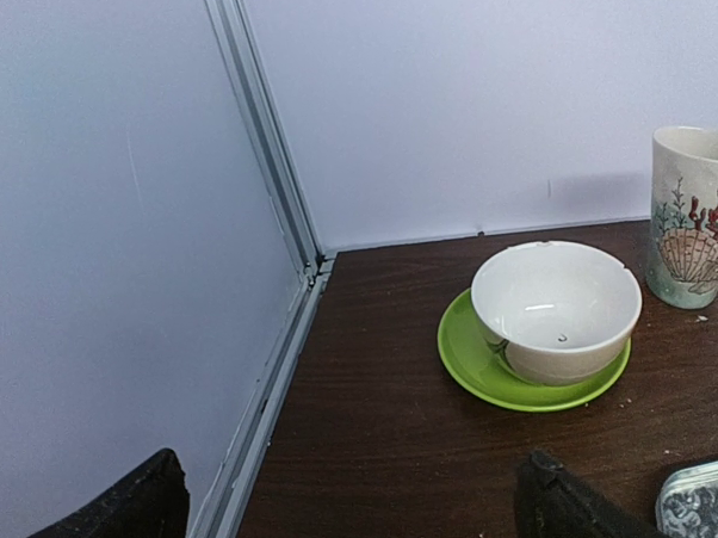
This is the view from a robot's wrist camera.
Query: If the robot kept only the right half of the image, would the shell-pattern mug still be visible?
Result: Yes
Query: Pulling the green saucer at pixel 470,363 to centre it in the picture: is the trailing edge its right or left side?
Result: Right
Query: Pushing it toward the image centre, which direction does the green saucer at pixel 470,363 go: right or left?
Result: Left
